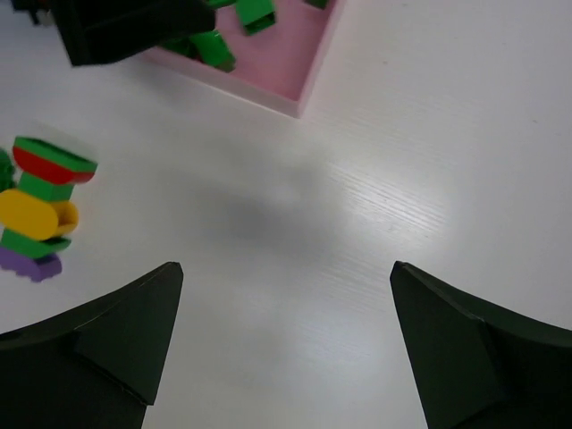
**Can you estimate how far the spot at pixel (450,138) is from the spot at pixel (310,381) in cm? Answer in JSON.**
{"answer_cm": 28.3}

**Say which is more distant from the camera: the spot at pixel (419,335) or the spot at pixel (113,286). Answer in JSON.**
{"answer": "spot at pixel (113,286)"}

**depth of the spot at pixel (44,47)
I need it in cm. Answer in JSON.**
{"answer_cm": 33.9}

